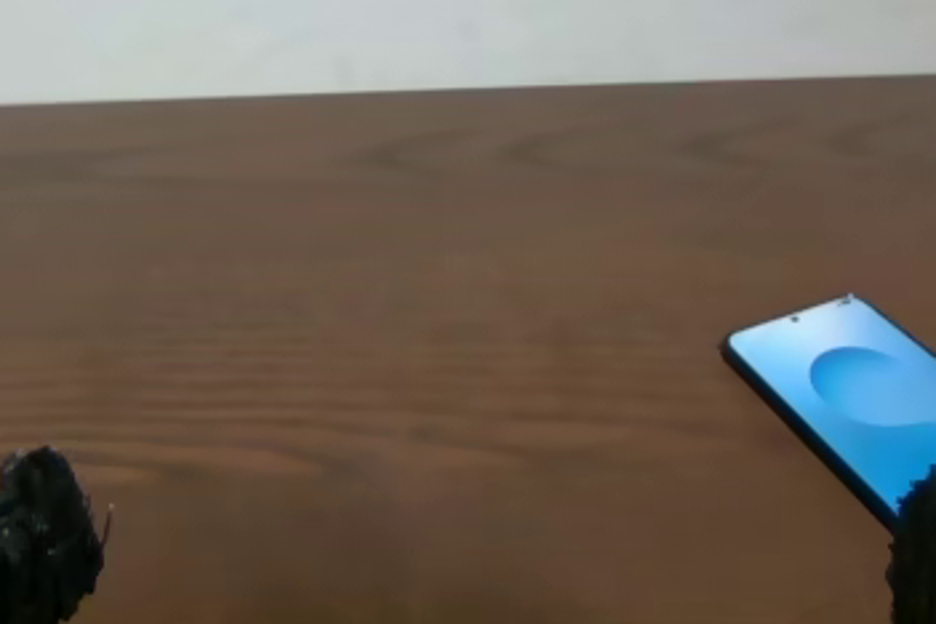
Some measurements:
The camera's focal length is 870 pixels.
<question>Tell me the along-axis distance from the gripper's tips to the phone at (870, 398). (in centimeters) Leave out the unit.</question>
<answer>20.0</answer>
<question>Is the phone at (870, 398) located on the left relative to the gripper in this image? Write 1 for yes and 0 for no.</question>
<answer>0</answer>
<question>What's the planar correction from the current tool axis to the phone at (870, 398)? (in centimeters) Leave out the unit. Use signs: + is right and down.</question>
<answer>14.7, 13.5</answer>
